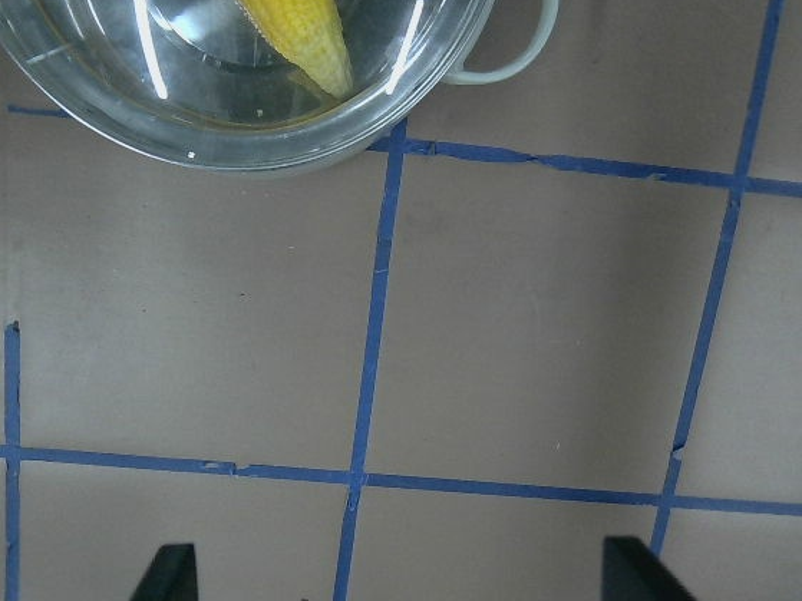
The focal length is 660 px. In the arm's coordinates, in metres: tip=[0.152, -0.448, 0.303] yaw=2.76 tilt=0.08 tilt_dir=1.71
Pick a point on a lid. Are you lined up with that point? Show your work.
Lid: pixel (165, 59)
Going straight down, the gripper lands at: (347, 328)
Offset right in the picture ≈ -0.105 m
Offset up in the picture ≈ 0.171 m
Picture right, in the arm's axes = (cos(yaw), sin(yaw)) = (cos(2.76), sin(2.76)) = (-0.928, 0.372)
Picture up, in the arm's axes = (-sin(yaw), cos(yaw)) = (-0.372, -0.928)
Move = offset right × picture right + offset up × picture up = -0.105 × (-0.928, 0.372) + 0.171 × (-0.372, -0.928) = (0.034, -0.198) m
Goal = tip + move = (0.152, -0.448) + (0.034, -0.198) = (0.186, -0.646) m
Length of the move = √(0.034² + (-0.198)²) = 0.201 m
Lined up (within 0.02 m)? 0.201 ≥ 0.02, so no
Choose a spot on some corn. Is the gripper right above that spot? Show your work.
Corn: pixel (290, 6)
Going straight down, the gripper lands at: (347, 328)
Offset right in the picture ≈ -0.029 m
Offset up in the picture ≈ 0.182 m
Picture right, in the arm's axes = (cos(yaw), sin(yaw)) = (cos(2.76), sin(2.76)) = (-0.928, 0.372)
Picture up, in the arm's axes = (-sin(yaw), cos(yaw)) = (-0.372, -0.928)
Move = offset right × picture right + offset up × picture up = -0.029 × (-0.928, 0.372) + 0.182 × (-0.372, -0.928) = (-0.041, -0.180) m
Goal = tip + move = (0.152, -0.448) + (-0.041, -0.180) = (0.111, -0.628) m
Length of the move = √((-0.041)² + (-0.180)²) = 0.185 m
Lined up (within 0.02 m)? 0.185 ≥ 0.02, so no
